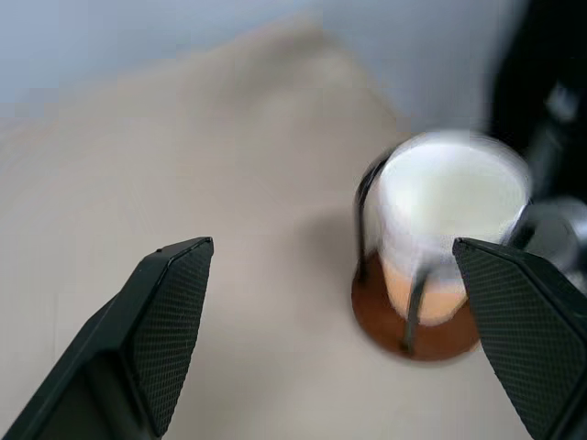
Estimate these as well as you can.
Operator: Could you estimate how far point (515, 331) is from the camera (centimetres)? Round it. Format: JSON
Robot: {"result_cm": 8}
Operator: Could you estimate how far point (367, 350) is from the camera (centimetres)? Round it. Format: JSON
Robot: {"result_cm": 27}
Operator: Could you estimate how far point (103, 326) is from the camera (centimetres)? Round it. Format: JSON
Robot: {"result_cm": 6}
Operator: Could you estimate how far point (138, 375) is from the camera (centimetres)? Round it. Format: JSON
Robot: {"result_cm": 6}
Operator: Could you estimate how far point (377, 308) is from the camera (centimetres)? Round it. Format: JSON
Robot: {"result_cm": 28}
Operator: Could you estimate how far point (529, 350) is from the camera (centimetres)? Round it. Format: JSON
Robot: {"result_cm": 7}
